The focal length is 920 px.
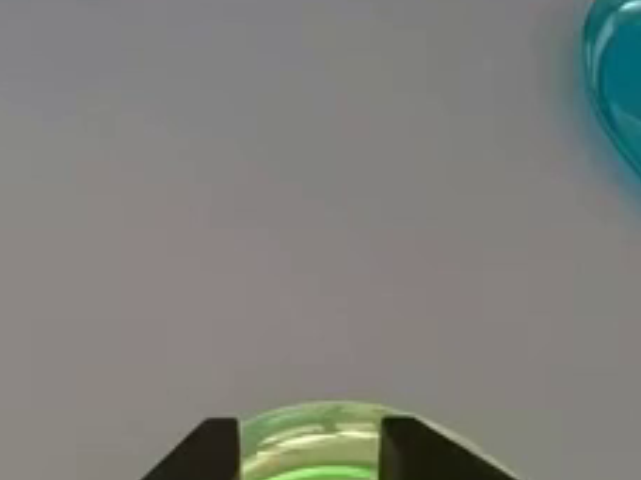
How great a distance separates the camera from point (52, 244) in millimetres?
306

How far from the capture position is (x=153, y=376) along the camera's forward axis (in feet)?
0.964

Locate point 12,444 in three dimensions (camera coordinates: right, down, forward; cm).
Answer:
(-9.4, 6.3, 26.8)

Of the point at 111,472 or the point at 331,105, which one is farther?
the point at 331,105

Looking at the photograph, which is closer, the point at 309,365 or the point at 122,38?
the point at 309,365

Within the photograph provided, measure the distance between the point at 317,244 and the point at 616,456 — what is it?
131 millimetres

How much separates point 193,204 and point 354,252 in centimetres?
6.2

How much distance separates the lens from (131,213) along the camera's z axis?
0.322 m

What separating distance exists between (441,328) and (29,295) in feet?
0.485

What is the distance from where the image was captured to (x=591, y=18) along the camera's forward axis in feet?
1.450

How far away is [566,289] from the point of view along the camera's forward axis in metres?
0.367

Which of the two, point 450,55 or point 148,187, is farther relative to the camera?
point 450,55

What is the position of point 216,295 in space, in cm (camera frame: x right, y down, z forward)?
(-3.7, 1.9, 31.7)

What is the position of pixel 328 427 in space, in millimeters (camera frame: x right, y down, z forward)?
(2, 63, 304)

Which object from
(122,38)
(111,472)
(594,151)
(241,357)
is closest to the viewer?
(111,472)

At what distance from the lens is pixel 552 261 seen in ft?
1.223

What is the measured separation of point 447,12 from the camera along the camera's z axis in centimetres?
42.8

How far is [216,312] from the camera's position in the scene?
313mm

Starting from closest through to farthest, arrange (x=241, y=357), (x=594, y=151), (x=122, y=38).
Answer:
(x=241, y=357), (x=122, y=38), (x=594, y=151)

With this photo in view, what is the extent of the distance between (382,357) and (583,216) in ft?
0.387

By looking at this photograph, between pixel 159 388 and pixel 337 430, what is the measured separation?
6.1 centimetres

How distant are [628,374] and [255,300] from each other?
0.477 feet

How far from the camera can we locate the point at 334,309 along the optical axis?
1.080 ft
